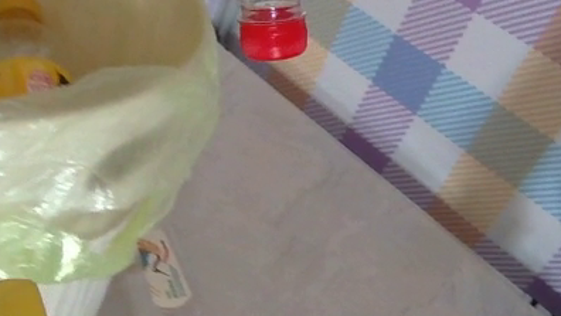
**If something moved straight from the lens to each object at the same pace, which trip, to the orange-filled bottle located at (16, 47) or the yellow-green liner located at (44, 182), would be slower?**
The orange-filled bottle

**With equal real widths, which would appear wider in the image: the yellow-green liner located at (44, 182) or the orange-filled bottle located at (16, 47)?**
The yellow-green liner

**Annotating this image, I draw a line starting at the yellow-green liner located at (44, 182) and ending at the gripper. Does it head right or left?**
Right

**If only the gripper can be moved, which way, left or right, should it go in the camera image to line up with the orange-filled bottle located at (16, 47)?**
Left

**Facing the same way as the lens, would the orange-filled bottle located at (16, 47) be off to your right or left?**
Left

